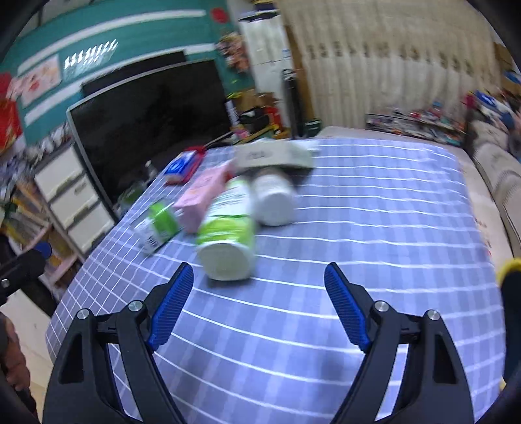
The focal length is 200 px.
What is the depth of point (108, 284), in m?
0.219
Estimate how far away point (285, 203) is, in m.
0.224
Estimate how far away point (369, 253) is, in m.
0.177
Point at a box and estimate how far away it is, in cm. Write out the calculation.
Location: (283, 153)
Edge pixels: (273, 139), (274, 166)
Apparent size = sqrt((274 - 273)^2 + (166 - 139)^2) = 27 px
True size ≈ 3.4 cm
Depth = focal length * true size / apparent size = 200 * 3.4 / 27 = 25.2 cm
